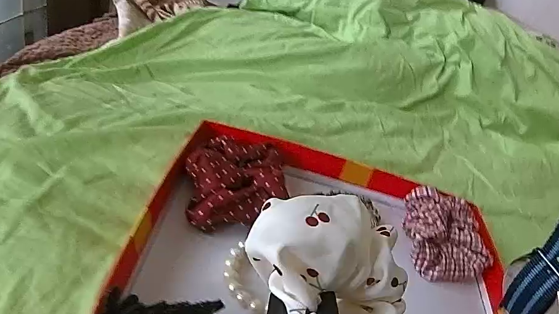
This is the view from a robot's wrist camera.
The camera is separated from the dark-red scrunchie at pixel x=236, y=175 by 25.6 centimeters.
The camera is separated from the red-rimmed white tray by 23.1 centimeters.
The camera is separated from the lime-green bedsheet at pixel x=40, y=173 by 24.0 centimeters.
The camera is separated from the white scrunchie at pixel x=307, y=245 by 10.7 centimeters.
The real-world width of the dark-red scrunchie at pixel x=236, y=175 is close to 6.3 centimeters.
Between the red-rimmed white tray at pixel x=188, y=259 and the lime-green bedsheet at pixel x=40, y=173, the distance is 14.2 centimeters.
